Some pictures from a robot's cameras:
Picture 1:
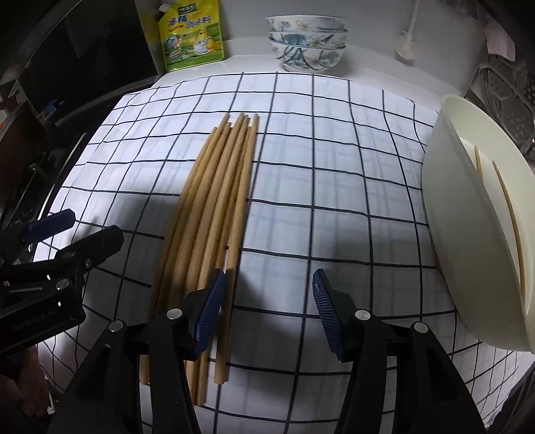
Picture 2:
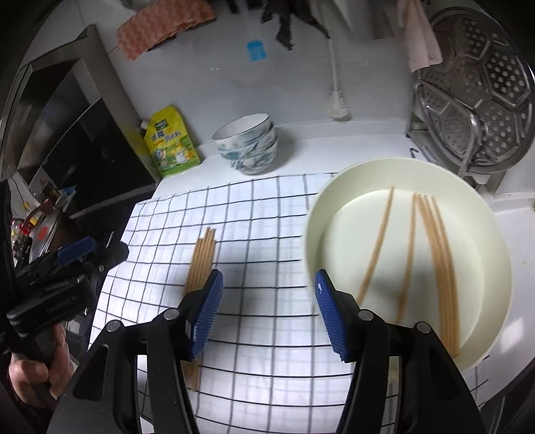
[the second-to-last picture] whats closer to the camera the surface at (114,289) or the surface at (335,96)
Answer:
the surface at (114,289)
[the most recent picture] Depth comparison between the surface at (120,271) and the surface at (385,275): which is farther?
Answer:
the surface at (120,271)
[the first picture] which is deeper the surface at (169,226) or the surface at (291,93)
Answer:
the surface at (291,93)
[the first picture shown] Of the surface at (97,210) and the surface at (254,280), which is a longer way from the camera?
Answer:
the surface at (97,210)
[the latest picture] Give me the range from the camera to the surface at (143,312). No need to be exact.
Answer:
approximately 28 cm
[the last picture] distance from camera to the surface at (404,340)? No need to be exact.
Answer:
approximately 6 cm
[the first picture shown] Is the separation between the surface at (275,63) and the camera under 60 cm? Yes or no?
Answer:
yes
